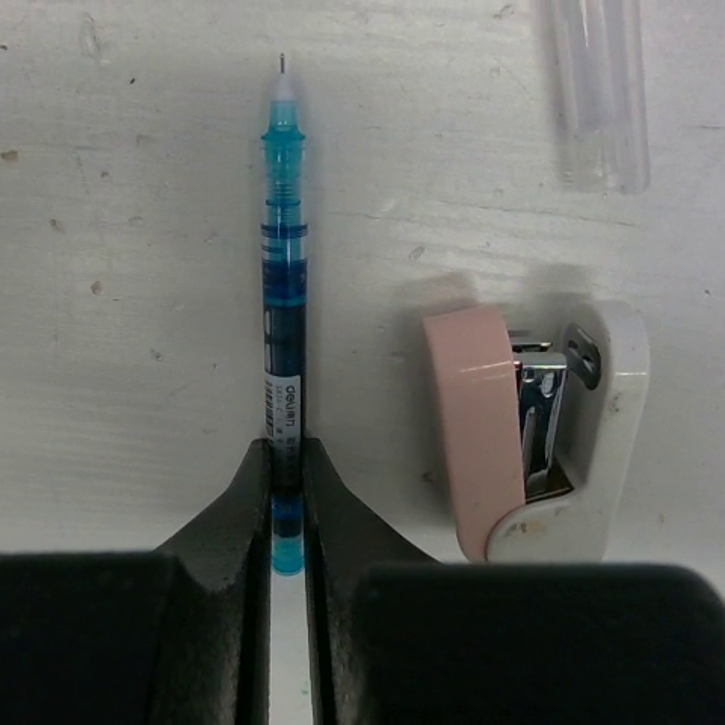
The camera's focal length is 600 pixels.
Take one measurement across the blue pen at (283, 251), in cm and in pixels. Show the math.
Actual span ~ 12.3 cm
Endpoints: (283, 58), (283, 573)
Span in pixels = 573 - 58 = 515 px
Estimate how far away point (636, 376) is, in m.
0.113
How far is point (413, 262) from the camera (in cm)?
13.0
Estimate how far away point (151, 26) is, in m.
0.111
